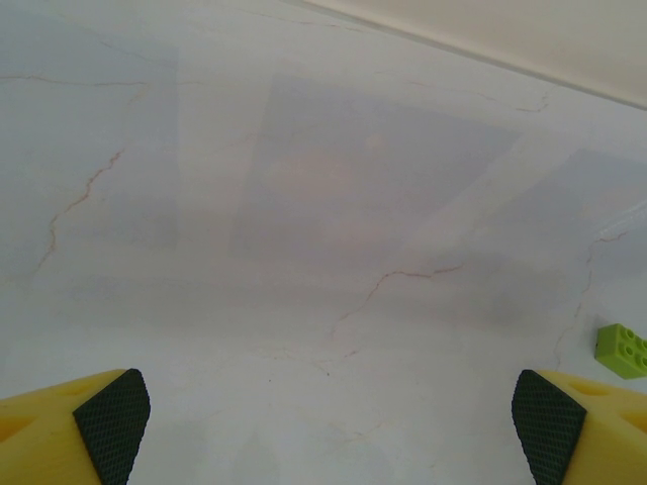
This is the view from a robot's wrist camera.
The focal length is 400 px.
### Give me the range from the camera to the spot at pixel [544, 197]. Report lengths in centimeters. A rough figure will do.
40 cm

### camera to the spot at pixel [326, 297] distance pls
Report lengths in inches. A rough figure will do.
11 in

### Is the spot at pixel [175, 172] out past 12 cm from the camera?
yes

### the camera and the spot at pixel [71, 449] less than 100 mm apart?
yes

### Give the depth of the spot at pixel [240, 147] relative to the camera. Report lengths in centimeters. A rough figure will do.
31 cm

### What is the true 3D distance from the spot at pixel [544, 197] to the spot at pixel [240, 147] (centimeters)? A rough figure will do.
30 cm

